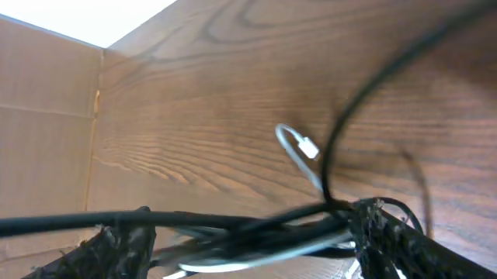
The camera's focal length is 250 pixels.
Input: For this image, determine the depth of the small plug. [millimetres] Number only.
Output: 265
